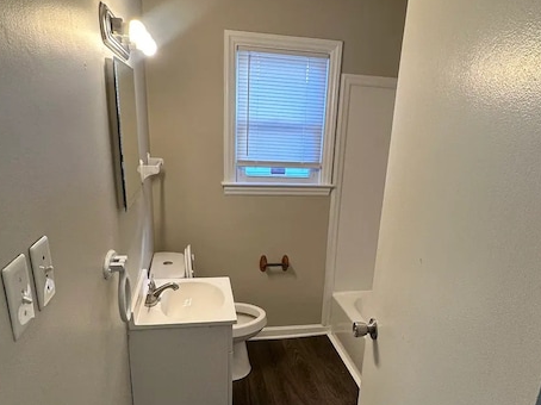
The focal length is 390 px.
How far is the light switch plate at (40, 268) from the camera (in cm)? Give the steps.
Edges: (37, 240), (48, 305)
Actual span ≈ 12.2 cm
Span in pixels = √((48 − 37)² + (305 − 240)²) = 66 px
Depth = focal length × actual span ÷ span in pixels = 390 × 12.2 ÷ 66 = 72.1 cm
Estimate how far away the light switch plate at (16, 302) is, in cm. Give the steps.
Edges: (11, 261), (24, 331)
Actual span ≈ 11.5 cm
Span in pixels = √((24 − 11)² + (331 − 261)²) = 71 px
Depth = focal length × actual span ÷ span in pixels = 390 × 11.5 ÷ 71 = 63.2 cm
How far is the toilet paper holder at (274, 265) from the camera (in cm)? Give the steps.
Edges: (258, 264), (290, 262)
Actual span ≈ 23.1 cm
Span in pixels = √((290 − 258)² + (264 − 262)²) = 32 px
Depth = focal length × actual span ÷ span in pixels = 390 × 23.1 ÷ 32 = 281.5 cm
